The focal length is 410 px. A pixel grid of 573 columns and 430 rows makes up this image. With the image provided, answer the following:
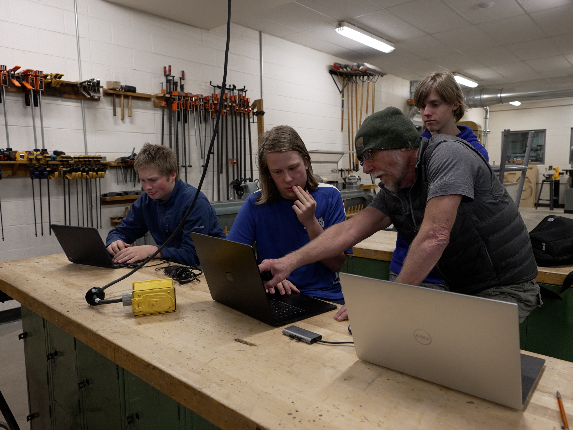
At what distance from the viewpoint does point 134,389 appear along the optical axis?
1234 mm

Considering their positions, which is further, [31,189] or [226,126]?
[226,126]

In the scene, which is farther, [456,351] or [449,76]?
[449,76]

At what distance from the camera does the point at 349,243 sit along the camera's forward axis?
137 centimetres

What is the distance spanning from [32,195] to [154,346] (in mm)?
2903

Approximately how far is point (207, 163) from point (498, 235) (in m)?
0.86

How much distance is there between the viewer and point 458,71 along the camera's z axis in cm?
693

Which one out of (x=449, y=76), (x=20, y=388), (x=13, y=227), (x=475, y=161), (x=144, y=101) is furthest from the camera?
(x=144, y=101)

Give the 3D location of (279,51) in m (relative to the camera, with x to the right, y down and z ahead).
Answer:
(-0.08, -2.04, 5.17)

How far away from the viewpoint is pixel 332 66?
5.86 metres

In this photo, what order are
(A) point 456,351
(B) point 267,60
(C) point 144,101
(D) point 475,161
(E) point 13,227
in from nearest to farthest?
(A) point 456,351 < (D) point 475,161 < (E) point 13,227 < (C) point 144,101 < (B) point 267,60

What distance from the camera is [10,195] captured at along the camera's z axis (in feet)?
10.7

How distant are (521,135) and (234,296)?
11.0m

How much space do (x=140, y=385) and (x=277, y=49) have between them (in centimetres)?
472

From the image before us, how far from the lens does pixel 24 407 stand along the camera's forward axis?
2271 mm

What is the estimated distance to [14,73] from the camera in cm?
311

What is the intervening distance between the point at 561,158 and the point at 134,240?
10231 millimetres

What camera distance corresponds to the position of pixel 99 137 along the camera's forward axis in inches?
145

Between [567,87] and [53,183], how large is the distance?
7.72m

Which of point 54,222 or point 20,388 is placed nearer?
point 20,388

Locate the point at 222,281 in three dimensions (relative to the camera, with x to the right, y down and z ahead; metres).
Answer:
(-0.18, 0.19, 1.21)

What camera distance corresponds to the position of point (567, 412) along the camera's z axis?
668mm

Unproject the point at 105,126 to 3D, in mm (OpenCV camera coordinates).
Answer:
(-1567, -769, 3713)
